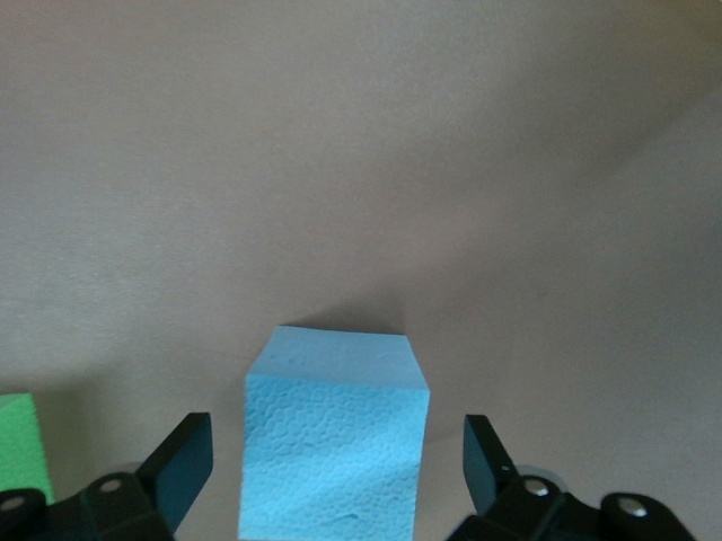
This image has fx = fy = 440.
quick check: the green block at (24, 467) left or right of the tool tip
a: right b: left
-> b: left
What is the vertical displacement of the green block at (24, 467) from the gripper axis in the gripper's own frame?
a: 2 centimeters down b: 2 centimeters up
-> a: 2 centimeters down
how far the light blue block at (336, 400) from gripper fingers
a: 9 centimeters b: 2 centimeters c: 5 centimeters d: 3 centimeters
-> d: 3 centimeters
